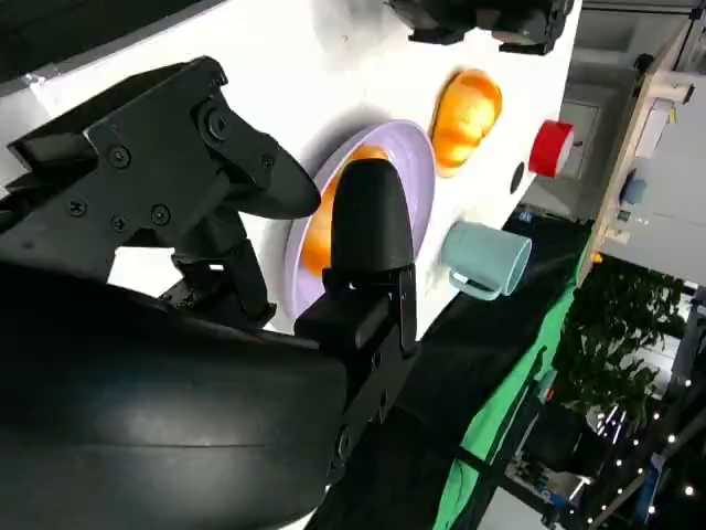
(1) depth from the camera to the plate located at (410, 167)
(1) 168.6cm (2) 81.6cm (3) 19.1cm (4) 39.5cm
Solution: (4)
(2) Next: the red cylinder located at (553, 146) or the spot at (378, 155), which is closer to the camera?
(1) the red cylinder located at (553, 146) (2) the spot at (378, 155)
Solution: (2)
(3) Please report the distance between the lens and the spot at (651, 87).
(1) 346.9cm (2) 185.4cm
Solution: (2)
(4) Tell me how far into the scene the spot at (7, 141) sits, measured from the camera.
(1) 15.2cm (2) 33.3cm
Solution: (1)
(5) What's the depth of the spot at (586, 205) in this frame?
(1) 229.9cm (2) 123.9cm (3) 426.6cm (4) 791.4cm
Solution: (1)
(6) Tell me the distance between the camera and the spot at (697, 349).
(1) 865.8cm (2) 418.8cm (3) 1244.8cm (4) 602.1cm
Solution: (2)
